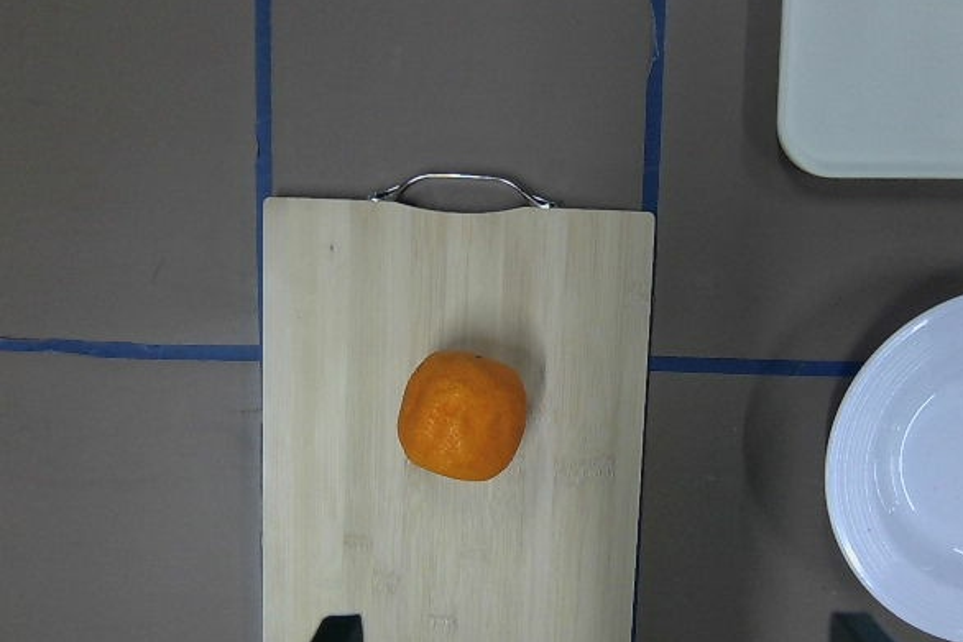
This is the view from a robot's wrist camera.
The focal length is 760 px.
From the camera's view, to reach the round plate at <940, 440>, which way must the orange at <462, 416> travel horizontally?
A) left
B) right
B
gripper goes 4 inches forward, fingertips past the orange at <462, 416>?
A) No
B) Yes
A
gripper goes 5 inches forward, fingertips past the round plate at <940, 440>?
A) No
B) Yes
A
